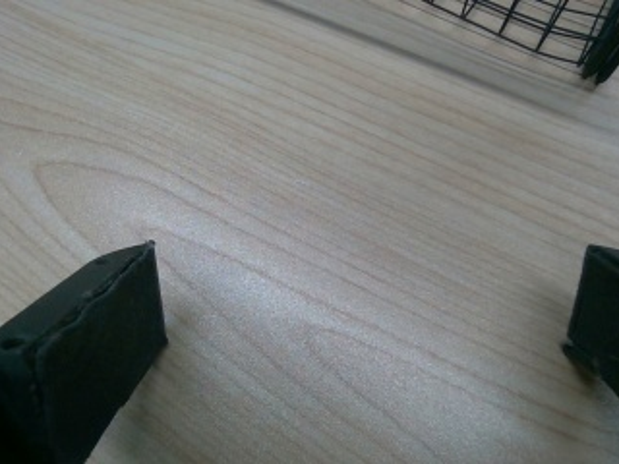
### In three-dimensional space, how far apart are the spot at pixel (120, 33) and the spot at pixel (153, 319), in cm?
approximately 11cm

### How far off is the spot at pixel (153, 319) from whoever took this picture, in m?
approximately 0.08m

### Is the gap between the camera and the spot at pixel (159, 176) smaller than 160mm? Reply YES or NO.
YES

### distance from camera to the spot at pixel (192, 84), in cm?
approximately 13cm

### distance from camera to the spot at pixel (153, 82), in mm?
approximately 135mm

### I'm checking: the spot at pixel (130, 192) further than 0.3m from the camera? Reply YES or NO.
NO

